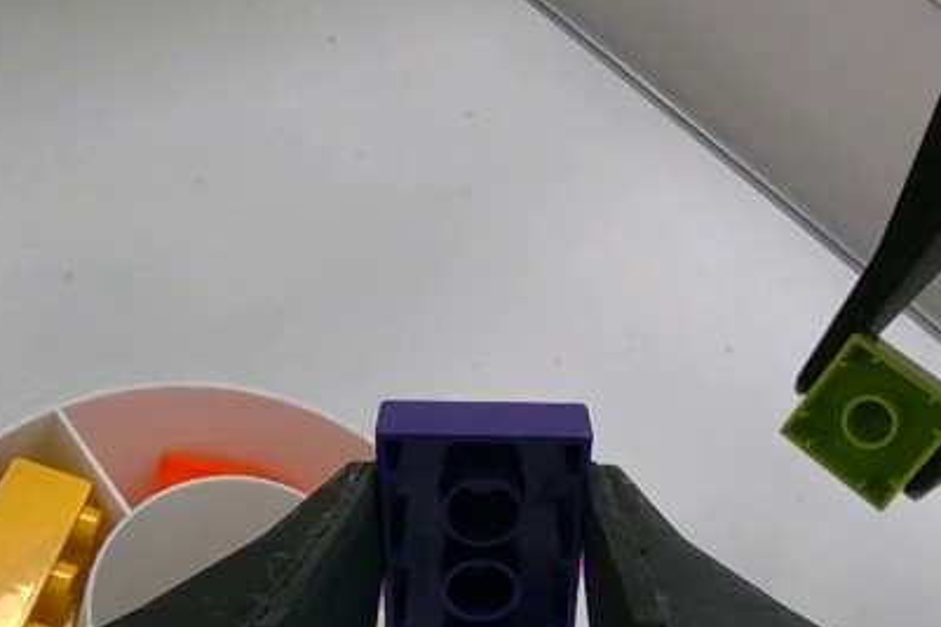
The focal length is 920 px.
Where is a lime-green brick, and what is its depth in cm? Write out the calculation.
Location: (876, 416)
Edges: (831, 473), (917, 364)
Span in pixels = √((917 − 831)² + (473 − 364)²) = 139 px
Actual span ≈ 3.4 cm
Distance = focal length × actual span ÷ span in pixels = 920 × 3.4 ÷ 139 = 22.5 cm
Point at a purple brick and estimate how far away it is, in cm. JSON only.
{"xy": [479, 477], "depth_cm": 13.9}
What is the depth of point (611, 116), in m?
0.636
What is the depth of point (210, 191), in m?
0.426
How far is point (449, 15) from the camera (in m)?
0.623
